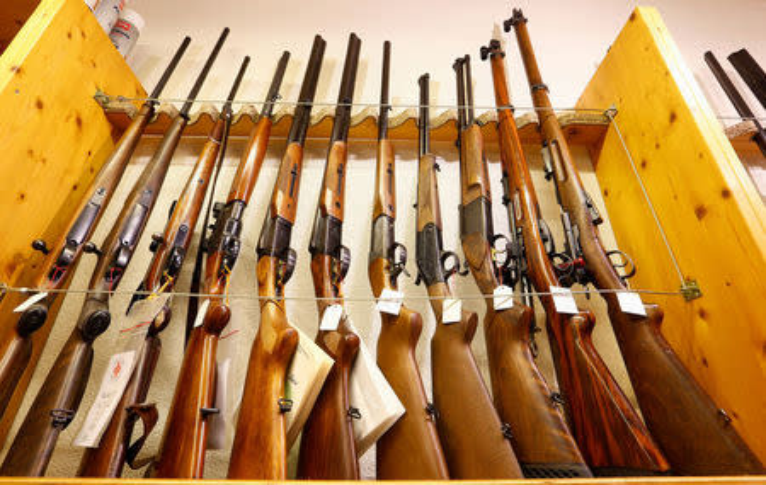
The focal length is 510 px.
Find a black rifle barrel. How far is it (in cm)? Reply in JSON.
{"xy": [307, 92], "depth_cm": 178.9}
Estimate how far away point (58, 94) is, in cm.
147.2
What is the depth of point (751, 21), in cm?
228.4
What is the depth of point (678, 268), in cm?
127.2
